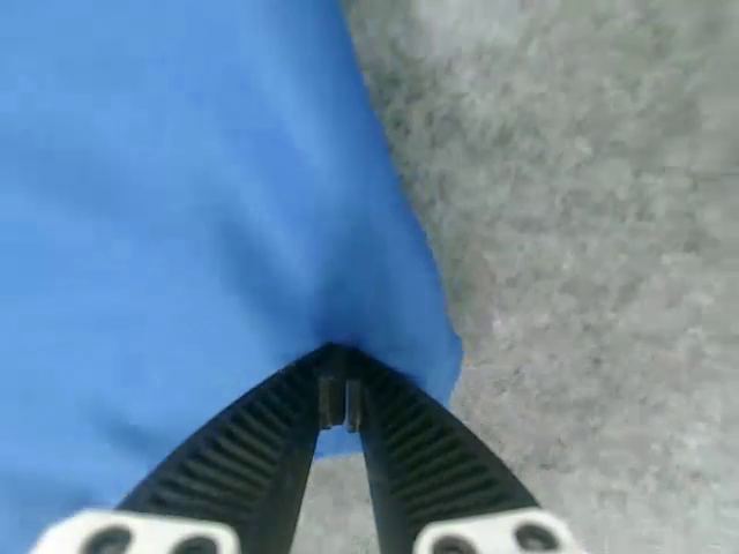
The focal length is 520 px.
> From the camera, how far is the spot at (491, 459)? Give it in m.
roughly 0.09 m
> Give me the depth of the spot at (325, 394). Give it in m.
roughly 0.12 m
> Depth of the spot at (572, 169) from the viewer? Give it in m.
roughly 0.12 m
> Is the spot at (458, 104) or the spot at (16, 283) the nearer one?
the spot at (458, 104)
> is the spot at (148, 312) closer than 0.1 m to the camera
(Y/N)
N
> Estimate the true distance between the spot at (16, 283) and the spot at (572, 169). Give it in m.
roughly 0.15 m
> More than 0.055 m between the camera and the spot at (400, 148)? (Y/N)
Y
